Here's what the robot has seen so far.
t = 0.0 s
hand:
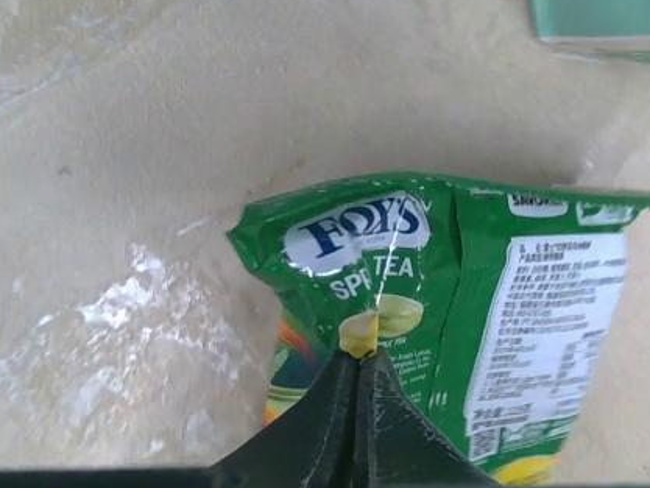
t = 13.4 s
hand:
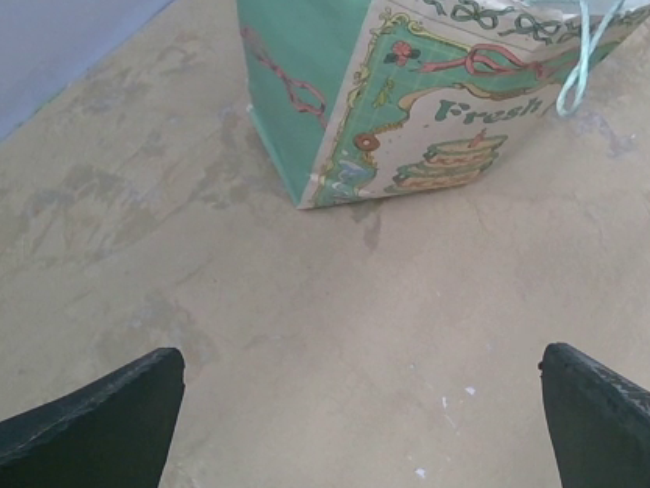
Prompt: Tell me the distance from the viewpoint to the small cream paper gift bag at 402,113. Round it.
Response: about 40 centimeters

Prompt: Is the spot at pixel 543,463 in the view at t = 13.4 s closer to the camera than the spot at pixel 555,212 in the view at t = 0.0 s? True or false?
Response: false

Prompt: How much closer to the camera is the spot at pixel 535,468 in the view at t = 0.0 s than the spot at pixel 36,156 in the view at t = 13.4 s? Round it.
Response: 38 centimeters

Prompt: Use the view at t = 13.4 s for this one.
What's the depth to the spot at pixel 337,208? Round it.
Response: about 53 centimeters

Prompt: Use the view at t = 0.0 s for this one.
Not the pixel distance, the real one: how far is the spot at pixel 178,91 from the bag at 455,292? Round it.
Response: about 10 centimeters

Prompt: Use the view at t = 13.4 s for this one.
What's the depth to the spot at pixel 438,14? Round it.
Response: about 33 centimeters

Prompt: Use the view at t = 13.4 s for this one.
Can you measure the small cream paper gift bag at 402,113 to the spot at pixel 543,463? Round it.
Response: about 27 centimeters

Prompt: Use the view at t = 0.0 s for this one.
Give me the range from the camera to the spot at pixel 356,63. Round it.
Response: about 19 centimeters

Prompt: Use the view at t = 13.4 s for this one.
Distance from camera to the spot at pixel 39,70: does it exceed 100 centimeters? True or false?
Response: false

